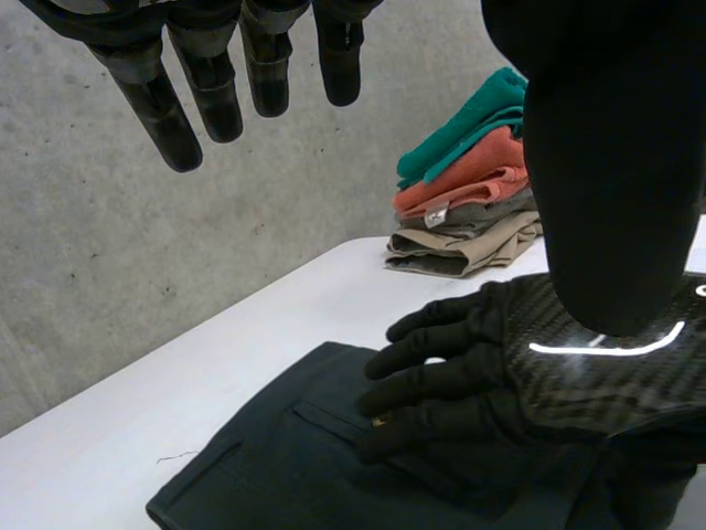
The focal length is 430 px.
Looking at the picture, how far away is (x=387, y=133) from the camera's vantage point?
112.7 cm

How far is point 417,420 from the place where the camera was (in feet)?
0.688

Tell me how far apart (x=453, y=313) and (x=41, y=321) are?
57.1 cm

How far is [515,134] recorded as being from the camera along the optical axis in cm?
55.1

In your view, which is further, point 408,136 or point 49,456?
point 408,136

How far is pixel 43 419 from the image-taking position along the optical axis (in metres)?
0.551

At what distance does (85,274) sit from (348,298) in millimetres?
374

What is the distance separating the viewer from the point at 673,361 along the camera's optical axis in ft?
0.540

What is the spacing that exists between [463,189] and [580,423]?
456mm

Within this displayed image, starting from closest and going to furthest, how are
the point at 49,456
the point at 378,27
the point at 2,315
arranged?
1. the point at 49,456
2. the point at 2,315
3. the point at 378,27

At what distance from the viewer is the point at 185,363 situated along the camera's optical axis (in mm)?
588

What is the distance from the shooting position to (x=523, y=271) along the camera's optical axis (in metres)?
0.566

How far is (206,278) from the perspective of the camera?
74.7cm

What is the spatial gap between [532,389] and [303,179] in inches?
31.05

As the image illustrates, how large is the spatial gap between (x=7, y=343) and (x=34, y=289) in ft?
0.240

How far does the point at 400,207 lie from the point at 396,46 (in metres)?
0.682

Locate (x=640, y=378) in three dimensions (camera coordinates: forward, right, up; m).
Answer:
(0.165, 0.110, -0.042)

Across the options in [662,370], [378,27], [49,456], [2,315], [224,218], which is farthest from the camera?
[378,27]

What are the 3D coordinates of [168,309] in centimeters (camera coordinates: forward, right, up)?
(69.6, -30.0, -6.6)

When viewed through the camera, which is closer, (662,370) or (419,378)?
(662,370)

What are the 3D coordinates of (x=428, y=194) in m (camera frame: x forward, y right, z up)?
(0.638, 0.110, 0.109)

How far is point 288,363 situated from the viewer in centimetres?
49.8

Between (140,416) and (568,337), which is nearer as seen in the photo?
(568,337)
